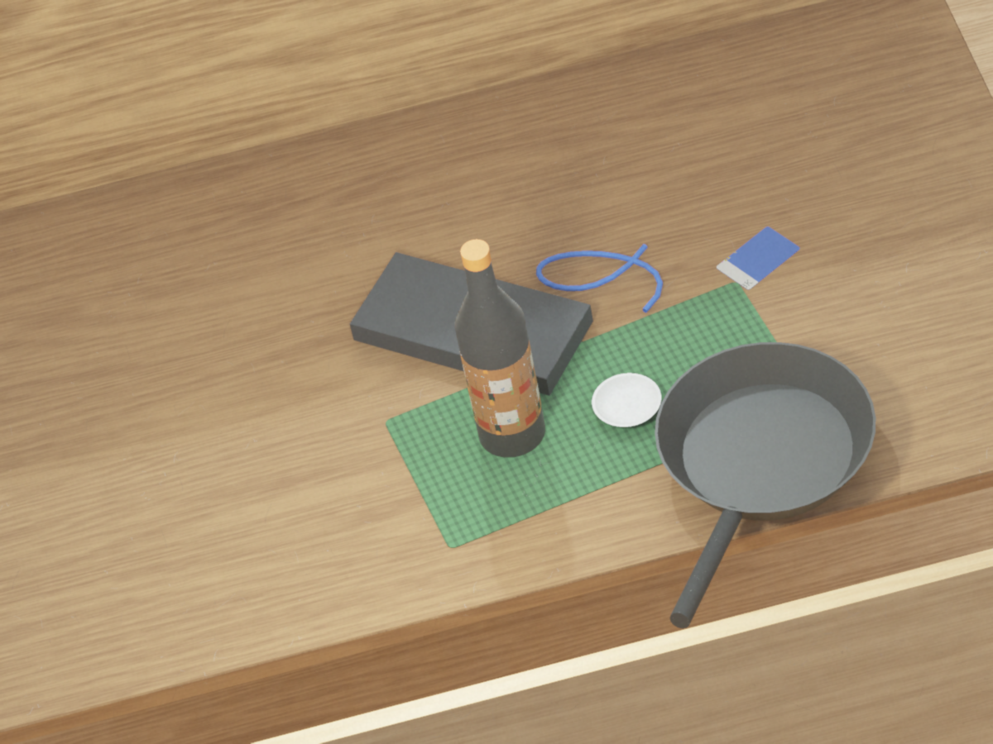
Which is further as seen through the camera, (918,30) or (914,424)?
(918,30)

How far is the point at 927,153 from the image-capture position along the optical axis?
3711 mm

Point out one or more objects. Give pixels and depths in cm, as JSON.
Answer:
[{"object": "bottle", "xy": [497, 360], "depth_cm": 336.8}, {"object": "pan", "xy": [760, 441], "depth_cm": 345.6}]

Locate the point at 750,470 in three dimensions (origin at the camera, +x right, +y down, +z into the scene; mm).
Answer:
(277, 108, 3431)

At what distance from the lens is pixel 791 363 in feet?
11.456

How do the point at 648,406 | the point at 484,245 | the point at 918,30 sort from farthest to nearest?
the point at 918,30, the point at 648,406, the point at 484,245

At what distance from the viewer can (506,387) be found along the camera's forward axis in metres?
3.402

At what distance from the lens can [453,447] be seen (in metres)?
3.513

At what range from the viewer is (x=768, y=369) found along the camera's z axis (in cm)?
350.0

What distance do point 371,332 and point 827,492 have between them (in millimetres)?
572

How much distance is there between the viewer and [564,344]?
11.647 feet

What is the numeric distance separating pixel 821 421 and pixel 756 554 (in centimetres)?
67.7

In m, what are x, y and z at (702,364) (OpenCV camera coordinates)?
(0.229, -0.008, 3.487)

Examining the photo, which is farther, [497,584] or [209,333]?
[209,333]

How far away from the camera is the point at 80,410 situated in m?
3.626

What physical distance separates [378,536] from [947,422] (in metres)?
0.635

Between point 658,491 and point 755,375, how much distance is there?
7.16 inches

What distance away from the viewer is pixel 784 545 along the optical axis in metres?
4.117
